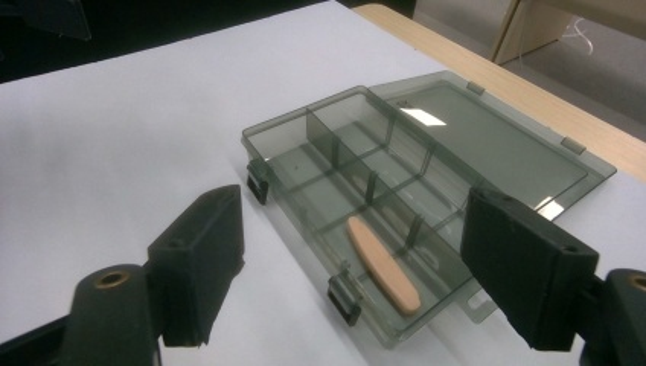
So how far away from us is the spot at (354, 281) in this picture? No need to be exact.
Roughly 19 centimeters
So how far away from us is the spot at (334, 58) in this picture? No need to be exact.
Roughly 43 centimeters
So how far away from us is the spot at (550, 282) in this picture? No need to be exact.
Roughly 7 centimeters
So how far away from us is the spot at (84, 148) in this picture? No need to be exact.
Roughly 32 centimeters
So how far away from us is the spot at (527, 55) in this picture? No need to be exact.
Roughly 174 centimeters
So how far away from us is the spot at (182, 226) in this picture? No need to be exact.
Roughly 7 centimeters
